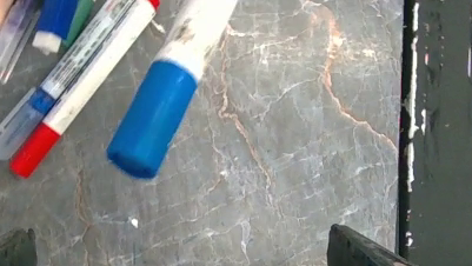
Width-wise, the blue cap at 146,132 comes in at 14 millimeters.
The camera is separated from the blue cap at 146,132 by 132 millimeters.
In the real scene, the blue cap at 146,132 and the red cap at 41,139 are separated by 152 millimeters, point to point.
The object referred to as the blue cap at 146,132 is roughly 32 millimeters long.
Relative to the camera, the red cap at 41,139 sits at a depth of 269 millimeters.
